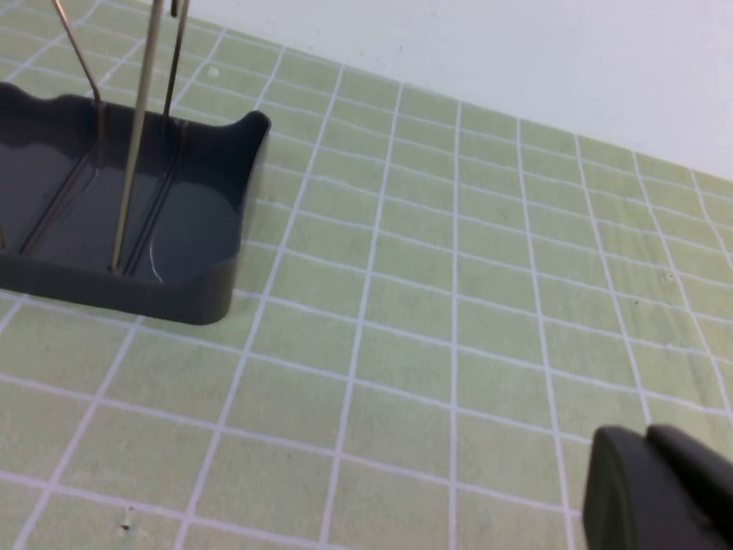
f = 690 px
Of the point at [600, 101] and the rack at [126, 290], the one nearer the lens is the rack at [126, 290].
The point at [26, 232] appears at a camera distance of 14in.
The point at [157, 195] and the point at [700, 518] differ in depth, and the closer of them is the point at [700, 518].
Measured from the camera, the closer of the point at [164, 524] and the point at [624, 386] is the point at [164, 524].
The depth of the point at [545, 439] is 13in.
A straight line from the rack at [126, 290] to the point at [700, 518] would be 11in long.
